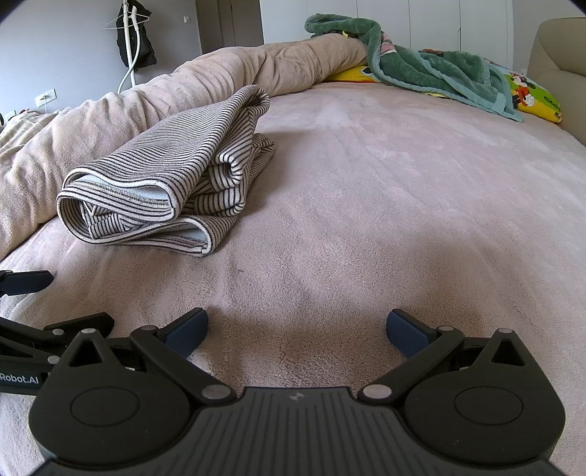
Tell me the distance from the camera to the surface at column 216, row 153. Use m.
0.186 metres
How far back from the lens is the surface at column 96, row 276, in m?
0.168 metres
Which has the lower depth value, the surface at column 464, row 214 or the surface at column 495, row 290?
the surface at column 495, row 290
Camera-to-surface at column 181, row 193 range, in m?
0.157 metres
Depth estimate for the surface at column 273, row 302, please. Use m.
0.150 metres
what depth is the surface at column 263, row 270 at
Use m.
0.169 metres
